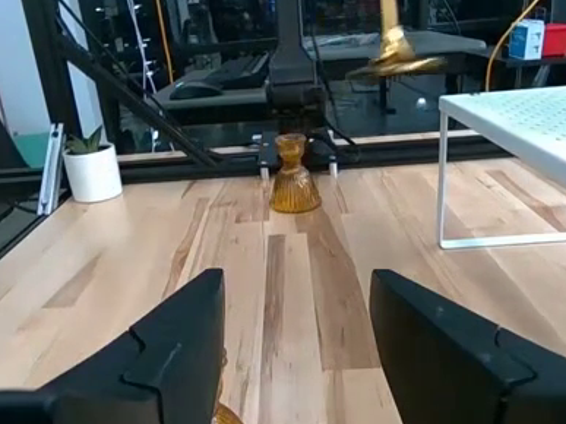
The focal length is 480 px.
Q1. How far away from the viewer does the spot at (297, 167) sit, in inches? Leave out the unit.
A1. 25.0

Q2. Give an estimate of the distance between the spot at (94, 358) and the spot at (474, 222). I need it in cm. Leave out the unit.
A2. 54.9

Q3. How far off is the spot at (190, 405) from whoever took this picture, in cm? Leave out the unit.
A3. 7.4

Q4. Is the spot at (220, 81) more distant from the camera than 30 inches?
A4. yes

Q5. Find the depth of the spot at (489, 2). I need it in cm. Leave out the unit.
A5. 308.6

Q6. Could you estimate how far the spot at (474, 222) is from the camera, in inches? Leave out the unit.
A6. 21.9

